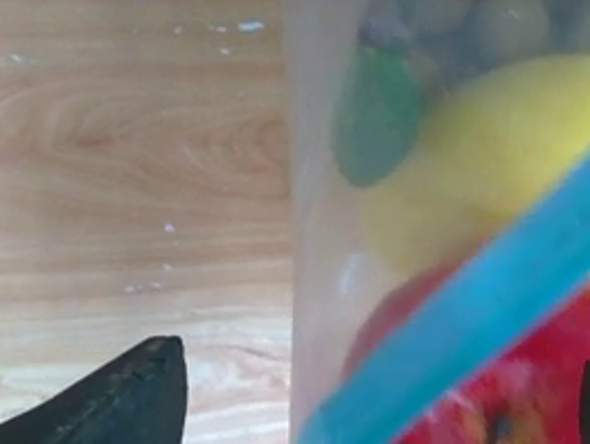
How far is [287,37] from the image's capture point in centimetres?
33.0

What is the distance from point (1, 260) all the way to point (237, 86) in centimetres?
10.2

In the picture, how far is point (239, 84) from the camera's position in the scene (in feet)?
1.07

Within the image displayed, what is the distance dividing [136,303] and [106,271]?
16 mm

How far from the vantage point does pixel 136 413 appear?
12.5cm

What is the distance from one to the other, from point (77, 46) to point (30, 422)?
216 mm

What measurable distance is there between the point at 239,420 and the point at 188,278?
6.2cm

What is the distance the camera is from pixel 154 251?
0.33 meters

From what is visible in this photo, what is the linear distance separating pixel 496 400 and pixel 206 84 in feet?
0.60

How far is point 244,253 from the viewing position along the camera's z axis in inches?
13.27

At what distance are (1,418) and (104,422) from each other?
0.22 m

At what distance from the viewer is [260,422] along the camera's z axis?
1.152 feet

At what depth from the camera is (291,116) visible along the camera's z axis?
1.099ft

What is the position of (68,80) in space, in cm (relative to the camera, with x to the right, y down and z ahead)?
(-7.5, -4.7, 30.5)

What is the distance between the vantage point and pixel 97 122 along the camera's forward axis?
311mm

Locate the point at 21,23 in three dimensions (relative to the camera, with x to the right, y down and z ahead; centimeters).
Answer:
(-8.8, -6.4, 29.7)

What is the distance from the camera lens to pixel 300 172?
1.113ft

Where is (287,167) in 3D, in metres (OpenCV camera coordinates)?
(-0.002, -0.020, 0.338)
